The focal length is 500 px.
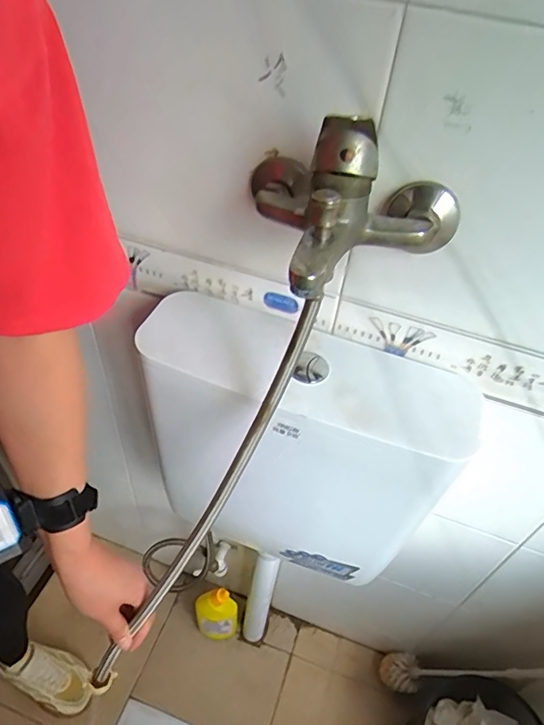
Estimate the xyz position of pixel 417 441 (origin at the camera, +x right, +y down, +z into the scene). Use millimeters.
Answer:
(135, 73, 454)

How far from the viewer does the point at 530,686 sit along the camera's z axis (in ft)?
2.743

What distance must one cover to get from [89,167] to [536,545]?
692 mm

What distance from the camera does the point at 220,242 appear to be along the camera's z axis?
0.531 m

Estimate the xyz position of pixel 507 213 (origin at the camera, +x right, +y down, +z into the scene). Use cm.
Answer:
(21.1, -13.3, 44.5)

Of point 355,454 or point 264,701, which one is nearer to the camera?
point 355,454

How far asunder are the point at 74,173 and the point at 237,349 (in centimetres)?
25.4

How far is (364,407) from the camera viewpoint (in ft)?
1.580

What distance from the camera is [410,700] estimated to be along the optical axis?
3.263 ft

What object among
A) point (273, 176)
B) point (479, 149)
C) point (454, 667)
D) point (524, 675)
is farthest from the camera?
point (454, 667)

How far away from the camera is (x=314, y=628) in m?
1.104

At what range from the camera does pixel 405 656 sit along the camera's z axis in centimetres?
100.5

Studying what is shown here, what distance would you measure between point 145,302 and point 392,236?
0.340 meters

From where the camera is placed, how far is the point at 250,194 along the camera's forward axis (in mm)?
480

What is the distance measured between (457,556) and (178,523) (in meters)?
0.590

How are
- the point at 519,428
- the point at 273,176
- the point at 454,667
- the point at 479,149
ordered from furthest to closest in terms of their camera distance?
1. the point at 454,667
2. the point at 519,428
3. the point at 273,176
4. the point at 479,149

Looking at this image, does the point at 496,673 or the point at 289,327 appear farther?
the point at 496,673

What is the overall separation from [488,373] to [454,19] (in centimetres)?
31.4

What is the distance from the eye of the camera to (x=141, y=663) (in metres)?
1.024

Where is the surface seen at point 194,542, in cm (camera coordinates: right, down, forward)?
(-7.5, 17.3, 47.3)

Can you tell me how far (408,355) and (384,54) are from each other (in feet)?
0.919

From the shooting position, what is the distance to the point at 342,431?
0.466 metres

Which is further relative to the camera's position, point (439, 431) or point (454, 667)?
point (454, 667)
